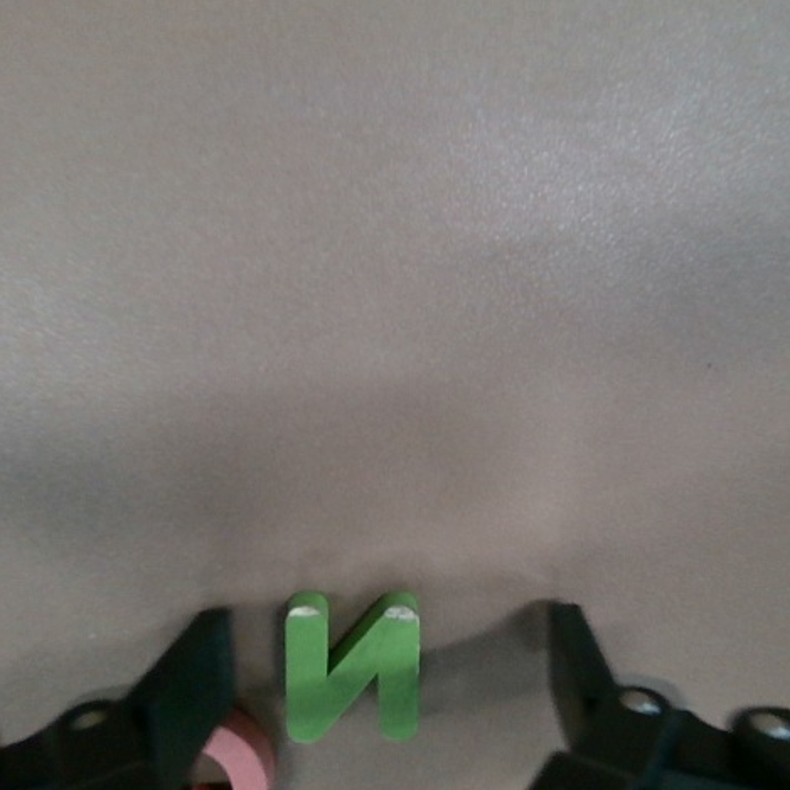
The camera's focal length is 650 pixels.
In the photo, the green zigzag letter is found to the left of the gripper.
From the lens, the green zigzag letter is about 0.14m away.
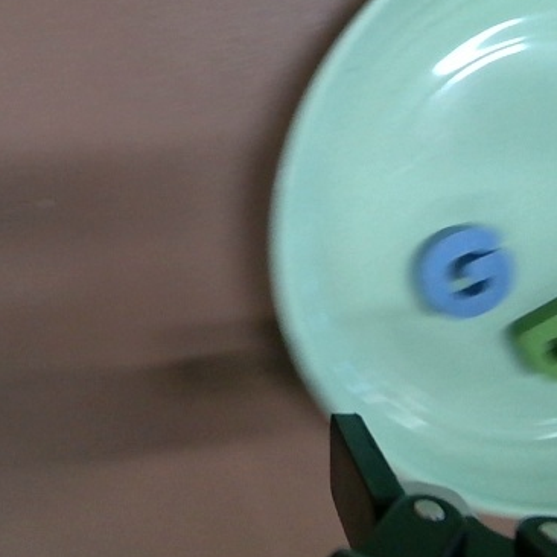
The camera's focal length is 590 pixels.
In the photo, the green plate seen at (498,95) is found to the right of the gripper.
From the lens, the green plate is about 0.19m away.
